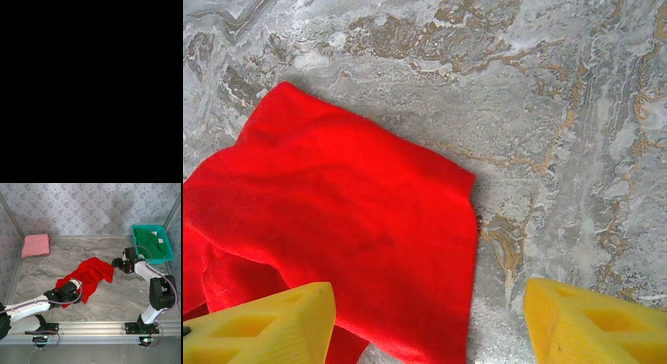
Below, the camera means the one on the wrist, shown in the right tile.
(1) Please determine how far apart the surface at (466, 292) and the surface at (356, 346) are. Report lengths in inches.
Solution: Around 3.4 inches, point to point.
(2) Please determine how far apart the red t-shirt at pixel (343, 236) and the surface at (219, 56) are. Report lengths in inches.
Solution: Around 9.3 inches, point to point.
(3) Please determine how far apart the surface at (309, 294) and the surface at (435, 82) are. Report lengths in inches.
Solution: Around 5.5 inches, point to point.
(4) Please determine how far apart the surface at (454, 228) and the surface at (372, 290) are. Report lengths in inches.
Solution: Around 2.5 inches, point to point.
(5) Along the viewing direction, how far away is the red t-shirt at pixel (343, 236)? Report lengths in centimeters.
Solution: Maybe 19.3 centimeters.
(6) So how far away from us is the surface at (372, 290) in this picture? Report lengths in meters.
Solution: Somewhere near 0.177 meters.
